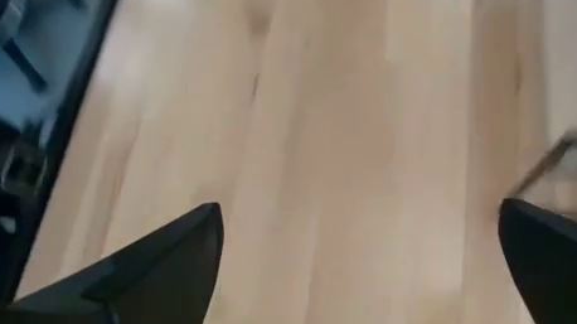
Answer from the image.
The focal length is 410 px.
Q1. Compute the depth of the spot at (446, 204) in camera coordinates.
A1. I'd estimate 386 mm.

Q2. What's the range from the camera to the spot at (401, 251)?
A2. It's 383 mm away.

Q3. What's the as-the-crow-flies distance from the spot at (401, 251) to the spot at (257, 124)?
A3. 211 mm

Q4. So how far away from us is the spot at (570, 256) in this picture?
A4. Its depth is about 75 mm.

